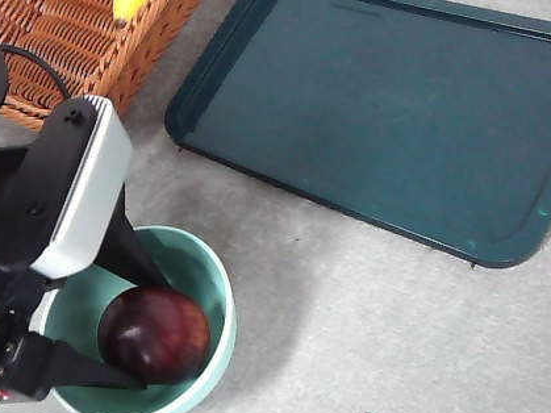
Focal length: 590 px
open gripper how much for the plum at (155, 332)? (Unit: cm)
6.2 cm.

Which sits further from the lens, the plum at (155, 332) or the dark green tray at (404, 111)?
The dark green tray.

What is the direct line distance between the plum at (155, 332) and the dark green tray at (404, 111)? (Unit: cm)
21.9 cm.

